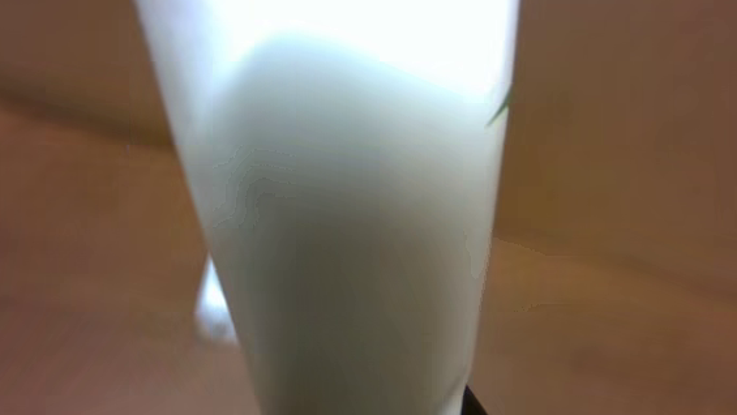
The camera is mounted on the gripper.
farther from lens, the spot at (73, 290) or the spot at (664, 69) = spot at (73, 290)
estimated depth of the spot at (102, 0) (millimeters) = 297
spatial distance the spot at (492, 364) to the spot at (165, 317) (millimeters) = 288
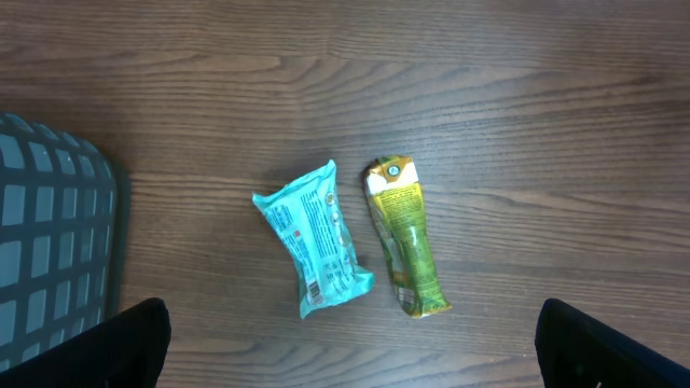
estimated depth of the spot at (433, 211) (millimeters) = 344
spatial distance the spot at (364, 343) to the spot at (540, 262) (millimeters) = 190
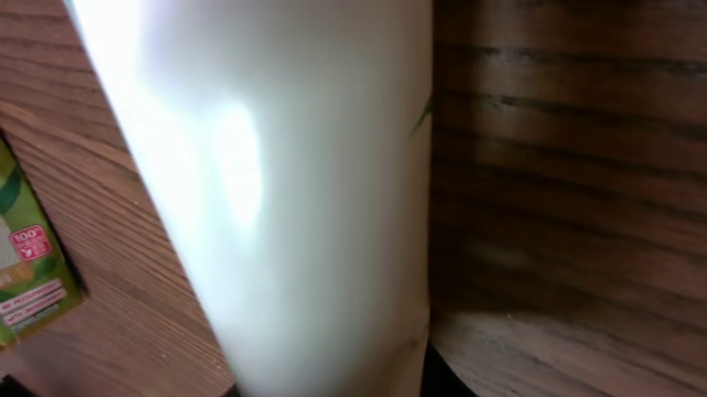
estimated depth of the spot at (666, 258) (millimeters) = 67
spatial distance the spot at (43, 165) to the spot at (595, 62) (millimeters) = 201
